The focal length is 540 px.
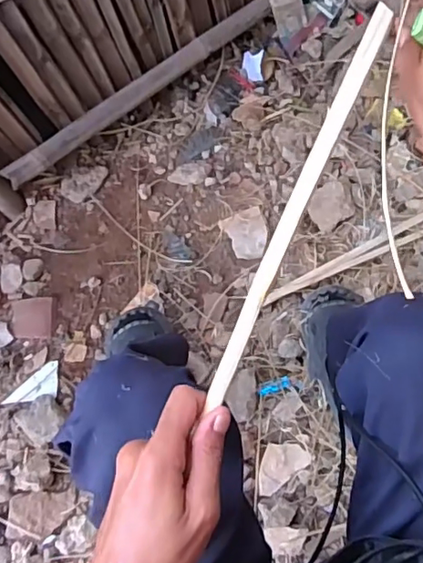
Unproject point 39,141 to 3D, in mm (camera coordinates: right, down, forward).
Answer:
(-351, -293, 1188)

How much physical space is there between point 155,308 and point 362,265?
435mm

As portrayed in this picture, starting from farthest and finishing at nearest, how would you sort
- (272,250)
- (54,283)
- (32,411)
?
(54,283), (32,411), (272,250)

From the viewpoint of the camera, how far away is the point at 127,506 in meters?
0.349

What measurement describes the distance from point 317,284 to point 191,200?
0.346 metres

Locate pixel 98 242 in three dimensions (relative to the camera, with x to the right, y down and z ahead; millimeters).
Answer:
(-242, -86, 1234)

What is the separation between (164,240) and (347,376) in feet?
2.381

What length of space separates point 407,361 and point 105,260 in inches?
33.86

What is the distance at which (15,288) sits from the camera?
1201 mm

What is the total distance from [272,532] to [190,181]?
736 mm

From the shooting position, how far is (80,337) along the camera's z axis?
114.1 centimetres

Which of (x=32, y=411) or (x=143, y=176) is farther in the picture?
(x=143, y=176)

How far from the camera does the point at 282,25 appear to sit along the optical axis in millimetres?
1293

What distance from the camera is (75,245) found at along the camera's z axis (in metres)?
1.239

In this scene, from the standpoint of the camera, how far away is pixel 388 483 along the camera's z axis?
1.598 feet

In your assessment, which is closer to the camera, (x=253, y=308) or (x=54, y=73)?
(x=253, y=308)

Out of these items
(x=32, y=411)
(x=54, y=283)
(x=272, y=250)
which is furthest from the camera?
(x=54, y=283)

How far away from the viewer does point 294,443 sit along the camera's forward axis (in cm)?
99.2

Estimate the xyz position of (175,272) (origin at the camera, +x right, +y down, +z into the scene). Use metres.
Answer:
(-0.071, -0.019, 1.169)

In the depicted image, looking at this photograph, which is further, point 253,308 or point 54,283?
point 54,283

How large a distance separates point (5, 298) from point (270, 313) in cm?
55.7

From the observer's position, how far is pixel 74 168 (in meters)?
1.295

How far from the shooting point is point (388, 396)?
460 mm
